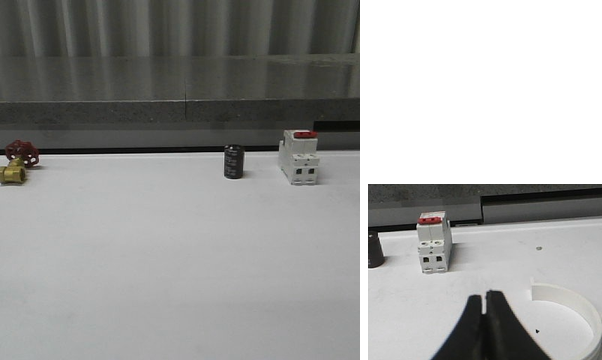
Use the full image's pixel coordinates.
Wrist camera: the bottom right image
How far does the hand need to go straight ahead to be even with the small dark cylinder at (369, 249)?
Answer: 34.4 cm
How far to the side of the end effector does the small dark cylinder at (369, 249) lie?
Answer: 16.3 cm to the left
